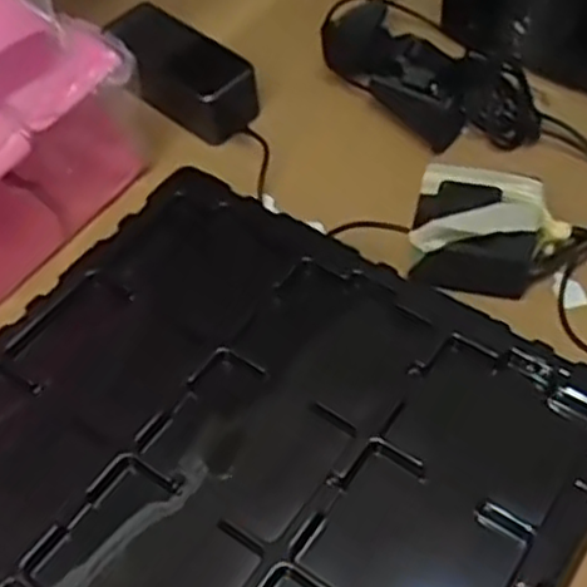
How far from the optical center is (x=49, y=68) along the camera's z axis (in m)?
0.523

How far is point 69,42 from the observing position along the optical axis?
0.533 m

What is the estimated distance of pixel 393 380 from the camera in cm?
48.7

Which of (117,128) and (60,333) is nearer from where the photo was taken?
(60,333)

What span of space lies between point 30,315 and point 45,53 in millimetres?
159

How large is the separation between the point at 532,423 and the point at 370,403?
0.305 ft

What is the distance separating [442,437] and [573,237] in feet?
0.570

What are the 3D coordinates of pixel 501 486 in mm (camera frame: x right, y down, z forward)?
(115, 106, 470)

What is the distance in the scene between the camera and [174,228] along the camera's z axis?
550mm

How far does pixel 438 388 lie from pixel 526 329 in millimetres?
84

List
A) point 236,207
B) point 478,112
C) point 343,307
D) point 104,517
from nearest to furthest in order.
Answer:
point 104,517 < point 343,307 < point 236,207 < point 478,112

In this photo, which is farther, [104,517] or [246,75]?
[246,75]

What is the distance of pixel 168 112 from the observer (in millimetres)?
655

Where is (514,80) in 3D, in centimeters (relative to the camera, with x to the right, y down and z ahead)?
(16.6, -16.0, 63.8)

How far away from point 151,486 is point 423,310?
0.185 metres

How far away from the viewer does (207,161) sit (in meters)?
0.653

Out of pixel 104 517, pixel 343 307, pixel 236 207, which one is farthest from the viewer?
pixel 236 207

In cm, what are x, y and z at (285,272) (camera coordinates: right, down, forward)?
(-0.5, -1.3, 52.5)

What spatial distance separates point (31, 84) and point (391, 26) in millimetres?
317

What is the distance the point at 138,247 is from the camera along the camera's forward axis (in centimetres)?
54.5

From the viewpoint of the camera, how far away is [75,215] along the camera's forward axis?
1.980 ft

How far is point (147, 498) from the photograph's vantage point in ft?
1.497

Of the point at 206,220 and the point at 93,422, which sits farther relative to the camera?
the point at 206,220
